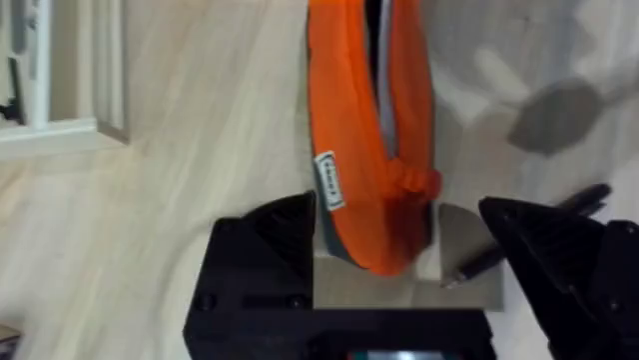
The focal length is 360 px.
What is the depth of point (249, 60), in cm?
30.1
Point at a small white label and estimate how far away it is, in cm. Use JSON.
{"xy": [324, 159], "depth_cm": 24.0}
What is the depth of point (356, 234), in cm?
22.6
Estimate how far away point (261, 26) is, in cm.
30.6
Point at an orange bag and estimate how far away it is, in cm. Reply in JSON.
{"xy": [380, 188], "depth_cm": 19.1}
